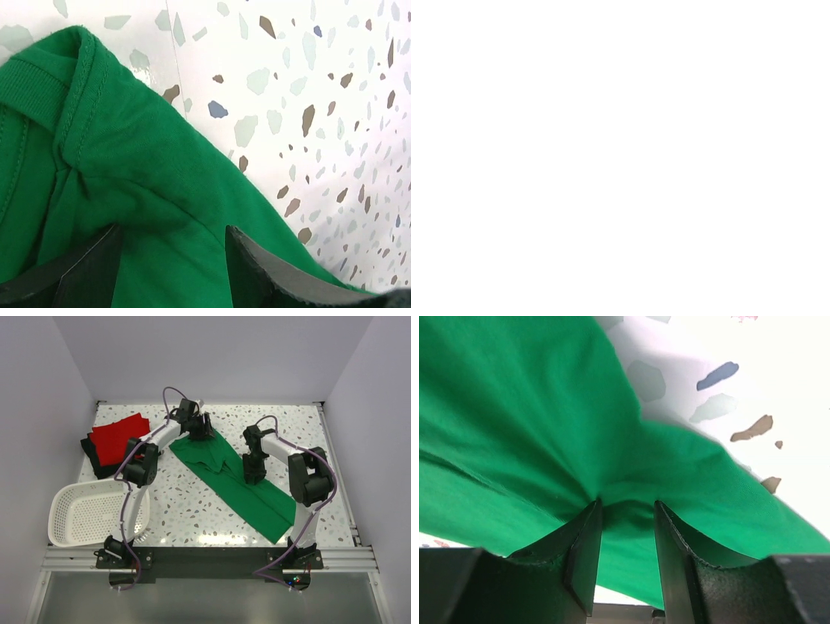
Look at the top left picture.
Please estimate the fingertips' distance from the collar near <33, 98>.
8.5 centimeters.
